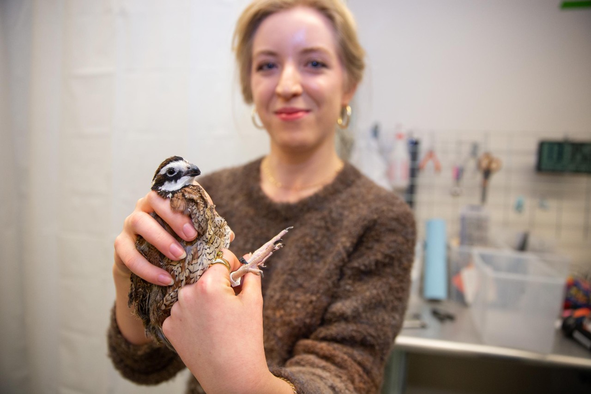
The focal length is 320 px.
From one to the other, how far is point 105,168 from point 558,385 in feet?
6.18

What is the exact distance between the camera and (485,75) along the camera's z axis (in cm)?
128

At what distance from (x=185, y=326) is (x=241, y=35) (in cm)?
54

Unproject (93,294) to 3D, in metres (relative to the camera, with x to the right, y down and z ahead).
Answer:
(-0.37, 0.18, 0.58)

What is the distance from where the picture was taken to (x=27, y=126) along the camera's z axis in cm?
61

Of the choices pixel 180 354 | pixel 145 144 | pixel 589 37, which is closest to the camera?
pixel 180 354

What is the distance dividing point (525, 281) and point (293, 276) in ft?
2.95

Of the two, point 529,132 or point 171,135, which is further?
point 529,132

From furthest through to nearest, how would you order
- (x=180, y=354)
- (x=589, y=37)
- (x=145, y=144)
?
(x=589, y=37) > (x=145, y=144) > (x=180, y=354)

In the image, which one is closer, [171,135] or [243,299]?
[243,299]

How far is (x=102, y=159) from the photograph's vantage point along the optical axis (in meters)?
0.55

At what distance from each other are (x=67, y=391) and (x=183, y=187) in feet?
1.85

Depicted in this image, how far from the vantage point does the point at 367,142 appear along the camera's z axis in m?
1.53

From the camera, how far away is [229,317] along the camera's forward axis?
34 centimetres

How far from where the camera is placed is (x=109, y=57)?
1.70ft

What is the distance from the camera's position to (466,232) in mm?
1468

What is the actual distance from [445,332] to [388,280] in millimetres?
722

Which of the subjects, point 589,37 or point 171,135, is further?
point 589,37

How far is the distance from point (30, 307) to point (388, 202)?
77cm

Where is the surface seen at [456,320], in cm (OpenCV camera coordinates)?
(63, 49, 125)

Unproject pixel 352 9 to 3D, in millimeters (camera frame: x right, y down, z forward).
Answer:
(201, -657, 1110)

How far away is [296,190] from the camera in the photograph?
2.21 ft

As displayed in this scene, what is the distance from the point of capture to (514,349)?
106 cm
